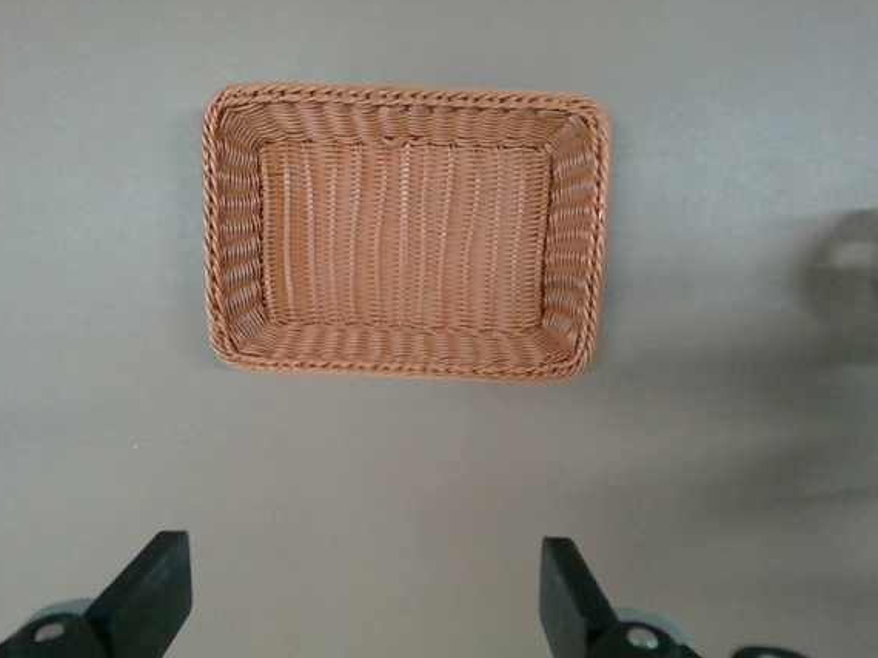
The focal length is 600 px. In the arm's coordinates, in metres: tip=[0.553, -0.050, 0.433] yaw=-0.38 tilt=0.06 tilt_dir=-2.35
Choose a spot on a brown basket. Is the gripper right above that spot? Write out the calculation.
Brown basket: pixel (396, 230)
Spot straight below the gripper: (402, 350)
Offset right in the picture ≈ -0.004 m
Offset up in the picture ≈ 0.113 m
Picture right, in the arm's axes = (cos(yaw), sin(yaw)) = (cos(-0.38), sin(-0.38)) = (0.929, -0.371)
Picture up, in the arm's axes = (-sin(yaw), cos(yaw)) = (0.371, 0.929)
Move = offset right * picture right + offset up * picture up = -0.004 * (0.929, -0.371) + 0.113 * (0.371, 0.929) = (0.038, 0.106) m
Goal = tip + move = (0.553, -0.050) + (0.038, 0.106) = (0.591, 0.056) m
Distance to move = sqrt(0.038^2 + 0.106^2) = 0.113 m
Lined up (within 0.02 m)? 0.113 >= 0.02, so no
